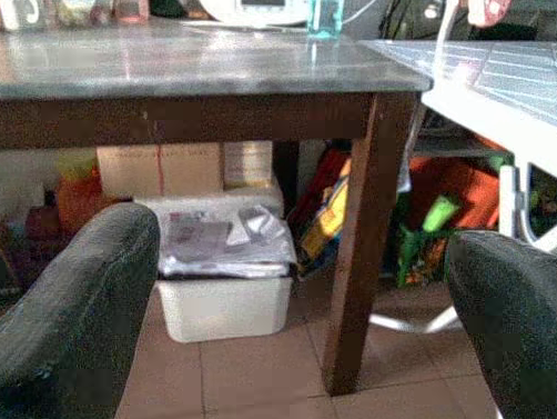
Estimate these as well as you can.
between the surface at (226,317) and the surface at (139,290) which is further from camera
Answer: The surface at (226,317)
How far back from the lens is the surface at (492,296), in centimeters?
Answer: 8 centimetres
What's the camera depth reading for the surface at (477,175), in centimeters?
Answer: 112 centimetres
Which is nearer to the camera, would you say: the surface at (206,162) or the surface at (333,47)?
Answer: The surface at (333,47)
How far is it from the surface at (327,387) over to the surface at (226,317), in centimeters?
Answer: 28 centimetres
